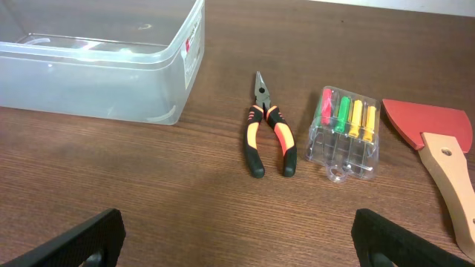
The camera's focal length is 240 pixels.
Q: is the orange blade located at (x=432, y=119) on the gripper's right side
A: yes
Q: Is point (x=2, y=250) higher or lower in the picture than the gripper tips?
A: Point (x=2, y=250) is lower in the picture.
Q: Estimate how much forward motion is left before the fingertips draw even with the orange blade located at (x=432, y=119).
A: About 19.7 centimeters along the axis.
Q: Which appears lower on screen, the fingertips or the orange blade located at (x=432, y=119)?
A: The fingertips are lower in the photo.
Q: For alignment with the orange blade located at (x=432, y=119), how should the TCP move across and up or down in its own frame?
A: Move 23.5 centimeters to the right and 3.3 centimeters down.
